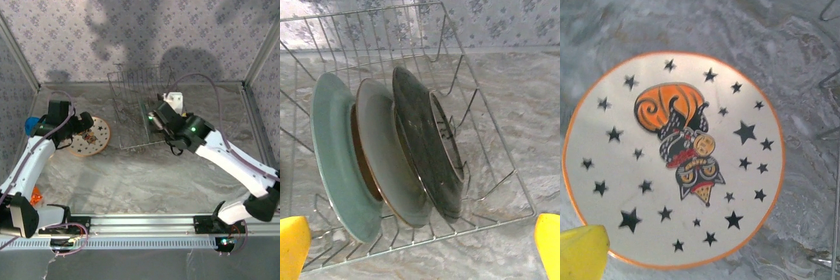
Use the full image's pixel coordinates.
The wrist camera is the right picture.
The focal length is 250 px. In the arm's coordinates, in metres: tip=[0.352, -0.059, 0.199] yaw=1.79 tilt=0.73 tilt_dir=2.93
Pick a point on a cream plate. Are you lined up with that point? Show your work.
Cream plate: at (671, 160)
Going straight down, the gripper lands at: (673, 212)
Offset right in the image ≈ -0.003 m
Offset up in the image ≈ 0.053 m
Image right, in the arm's axes = (cos(yaw), sin(yaw)) = (cos(1.79), sin(1.79)) = (-0.217, 0.976)
Image up, in the arm's axes = (-sin(yaw), cos(yaw)) = (-0.976, -0.217)
Move = offset right * image right + offset up * image up = -0.003 * (-0.217, 0.976) + 0.053 * (-0.976, -0.217) = (-0.051, -0.014) m
New position = tip + move = (0.352, -0.059) + (-0.051, -0.014) = (0.301, -0.073) m
Distance to move = sqrt((-0.051)^2 + (-0.014)^2) = 0.053 m
Lined up (within 0.02 m)? 0.053 >= 0.02, so no
